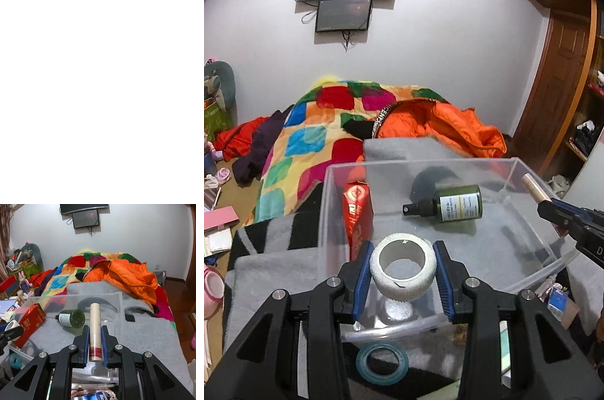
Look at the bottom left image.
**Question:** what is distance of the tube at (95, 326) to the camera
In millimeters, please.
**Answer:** 114 mm

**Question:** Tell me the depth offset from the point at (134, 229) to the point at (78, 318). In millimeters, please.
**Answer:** -942 mm

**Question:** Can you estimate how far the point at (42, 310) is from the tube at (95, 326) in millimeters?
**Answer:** 209 mm

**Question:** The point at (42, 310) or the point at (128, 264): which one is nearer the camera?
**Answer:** the point at (42, 310)

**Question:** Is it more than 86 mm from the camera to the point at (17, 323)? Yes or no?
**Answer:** yes

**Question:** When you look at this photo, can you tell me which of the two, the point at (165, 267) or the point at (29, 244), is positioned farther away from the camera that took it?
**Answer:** the point at (165, 267)

